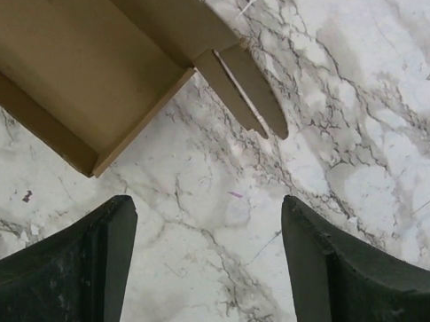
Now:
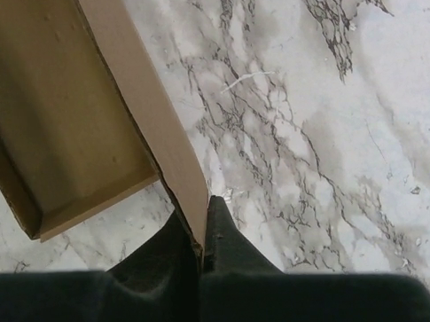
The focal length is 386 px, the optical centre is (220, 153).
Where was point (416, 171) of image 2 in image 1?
[428, 58]
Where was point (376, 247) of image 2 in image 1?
[403, 136]
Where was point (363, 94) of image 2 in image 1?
out of view
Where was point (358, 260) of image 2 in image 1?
[389, 151]
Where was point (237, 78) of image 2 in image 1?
[248, 1]
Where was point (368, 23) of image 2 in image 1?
out of view
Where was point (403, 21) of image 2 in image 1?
out of view
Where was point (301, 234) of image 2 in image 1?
[334, 137]
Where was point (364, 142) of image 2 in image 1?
[376, 39]
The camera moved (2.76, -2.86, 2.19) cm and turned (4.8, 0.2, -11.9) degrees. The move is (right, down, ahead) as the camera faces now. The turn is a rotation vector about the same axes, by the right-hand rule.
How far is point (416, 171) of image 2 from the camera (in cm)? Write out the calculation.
Match in image 1: (428, 58)
Lens distortion: small
Corrected for the turn = (428, 58) rotated by (-4.8, -0.2, 11.9) degrees = (435, 135)
Disparity in y = 135 - 171 = -36 px
Pixels from centre = 135 - 153 = -18 px
Depth = (focal length × move down - pixels from centre × move ahead) / disparity = (386 × (-2.86) - (-18) × 2.19) / (-36) = (-1103.96 - (-39.42)) / (-36) = -1064.54 / (-36) = 29.6 cm
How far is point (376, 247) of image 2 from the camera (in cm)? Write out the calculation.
Match in image 1: (403, 136)
Lens distortion: small
Corrected for the turn = (403, 136) rotated by (-4.8, -0.2, 11.9) degrees = (398, 206)
Disparity in y = 206 - 247 = -41 px
Pixels from centre = 206 - 153 = 53 px
Depth = (focal length × move down - pixels from centre × move ahead) / disparity = (386 × (-2.86) - 53 × 2.19) / (-41) = (-1103.96 - 116.07) / (-41) = -1220.03 / (-41) = 29.8 cm
